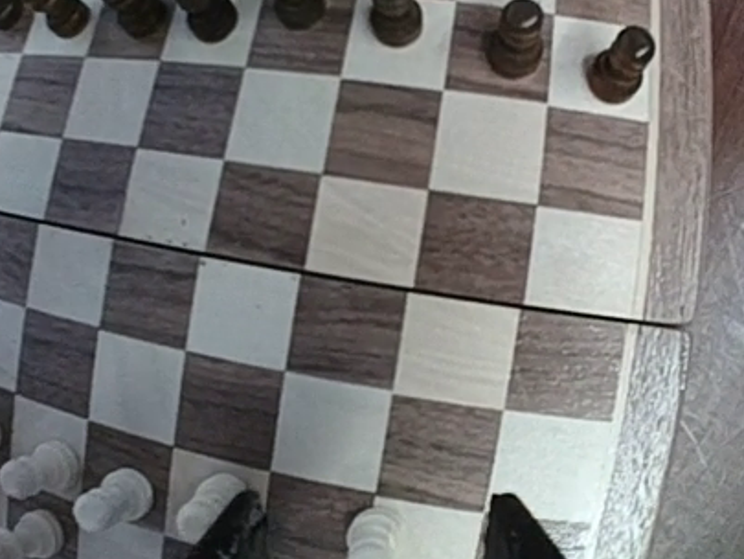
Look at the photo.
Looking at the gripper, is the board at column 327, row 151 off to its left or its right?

left

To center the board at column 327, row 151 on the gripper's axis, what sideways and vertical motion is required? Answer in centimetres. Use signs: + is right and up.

[-1.5, 2.7]

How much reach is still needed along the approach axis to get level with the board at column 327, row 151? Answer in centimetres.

10.5

